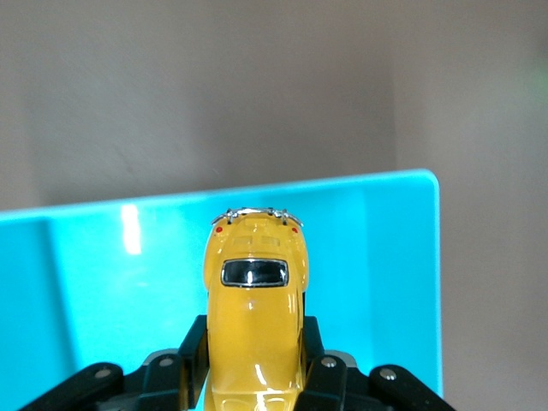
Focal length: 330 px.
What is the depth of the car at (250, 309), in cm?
14.2
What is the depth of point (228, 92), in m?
0.304
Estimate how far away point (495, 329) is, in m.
0.408
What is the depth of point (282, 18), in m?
0.309
